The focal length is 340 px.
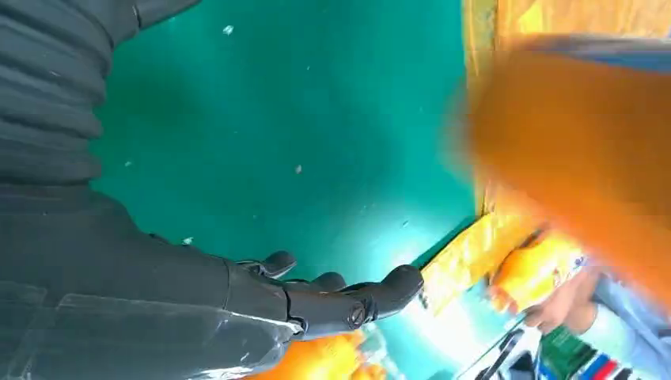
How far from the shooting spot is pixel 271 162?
23.8 centimetres

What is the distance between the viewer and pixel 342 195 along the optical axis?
0.289 meters

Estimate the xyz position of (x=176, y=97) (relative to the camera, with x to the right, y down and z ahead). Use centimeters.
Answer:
(-8.7, -5.2, 18.6)

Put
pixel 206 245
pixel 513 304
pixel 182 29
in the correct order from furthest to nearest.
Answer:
1. pixel 513 304
2. pixel 206 245
3. pixel 182 29

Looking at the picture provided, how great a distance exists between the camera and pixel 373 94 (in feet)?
0.842

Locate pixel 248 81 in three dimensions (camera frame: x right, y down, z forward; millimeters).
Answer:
(-52, -66, 202)

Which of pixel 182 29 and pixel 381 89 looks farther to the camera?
pixel 381 89

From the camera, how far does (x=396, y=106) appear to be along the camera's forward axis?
0.899 ft

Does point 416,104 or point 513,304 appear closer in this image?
point 416,104

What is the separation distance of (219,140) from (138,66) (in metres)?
0.058

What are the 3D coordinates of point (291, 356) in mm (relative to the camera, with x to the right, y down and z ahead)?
(-39, 144, 299)

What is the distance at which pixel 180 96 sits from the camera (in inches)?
7.34

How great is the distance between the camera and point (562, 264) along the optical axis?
483mm

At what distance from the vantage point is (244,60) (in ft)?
0.641

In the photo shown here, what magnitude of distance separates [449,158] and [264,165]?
0.199 meters

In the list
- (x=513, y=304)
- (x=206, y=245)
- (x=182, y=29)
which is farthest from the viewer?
(x=513, y=304)

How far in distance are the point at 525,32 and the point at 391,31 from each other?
0.142m

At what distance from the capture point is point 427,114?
297 mm

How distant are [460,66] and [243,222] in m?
0.220

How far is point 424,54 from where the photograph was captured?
10.38 inches

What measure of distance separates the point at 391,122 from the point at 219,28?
0.148 m

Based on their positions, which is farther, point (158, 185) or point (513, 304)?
point (513, 304)

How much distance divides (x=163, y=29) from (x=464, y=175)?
0.311 m
